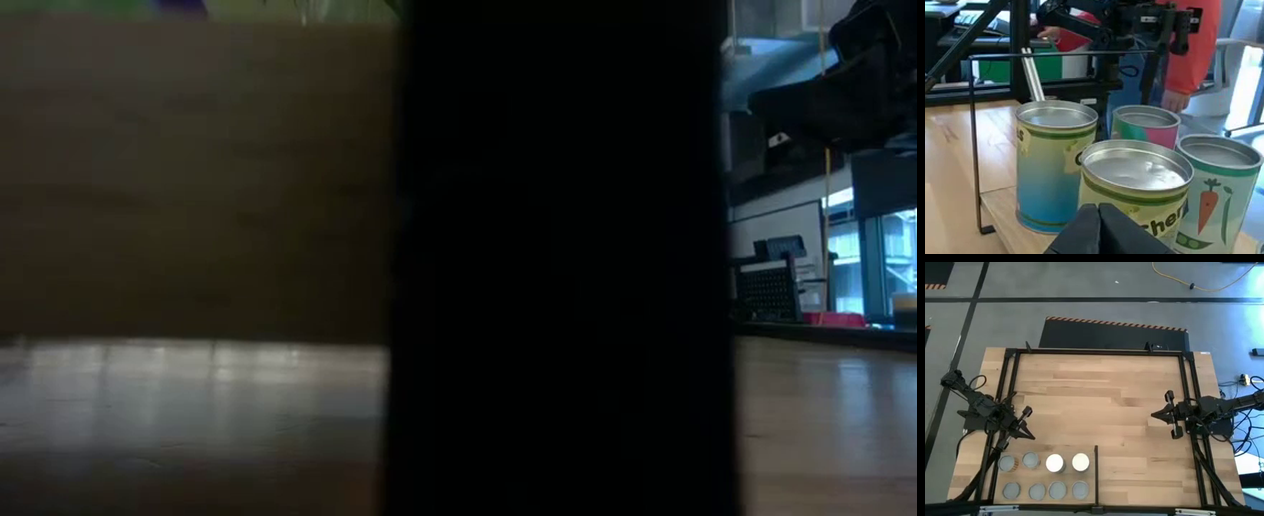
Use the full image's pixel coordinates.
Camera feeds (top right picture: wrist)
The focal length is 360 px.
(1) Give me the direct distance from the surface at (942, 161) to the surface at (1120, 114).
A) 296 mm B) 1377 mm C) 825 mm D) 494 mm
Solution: A
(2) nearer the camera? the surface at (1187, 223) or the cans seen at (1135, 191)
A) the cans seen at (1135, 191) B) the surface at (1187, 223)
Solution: A
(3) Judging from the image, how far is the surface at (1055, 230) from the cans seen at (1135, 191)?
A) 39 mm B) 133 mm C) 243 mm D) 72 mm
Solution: B
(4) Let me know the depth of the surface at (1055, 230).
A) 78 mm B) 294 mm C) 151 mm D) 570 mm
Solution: B
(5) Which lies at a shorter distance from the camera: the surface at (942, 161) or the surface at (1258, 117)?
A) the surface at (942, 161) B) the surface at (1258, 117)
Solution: A
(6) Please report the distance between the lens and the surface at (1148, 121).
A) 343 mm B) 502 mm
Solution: A
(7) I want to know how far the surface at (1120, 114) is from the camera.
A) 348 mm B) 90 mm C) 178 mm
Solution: A
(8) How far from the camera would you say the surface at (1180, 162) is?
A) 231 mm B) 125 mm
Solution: A
